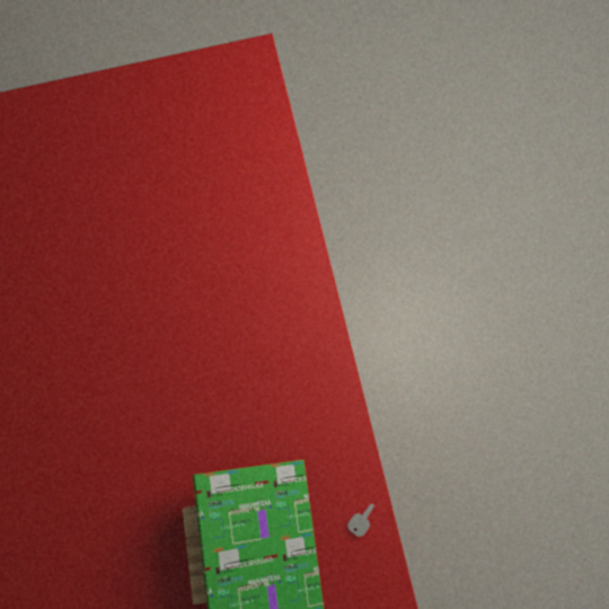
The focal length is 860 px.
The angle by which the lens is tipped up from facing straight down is 10 degrees.
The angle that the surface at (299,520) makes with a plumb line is 65 degrees.
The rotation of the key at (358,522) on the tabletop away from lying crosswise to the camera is 52 degrees.
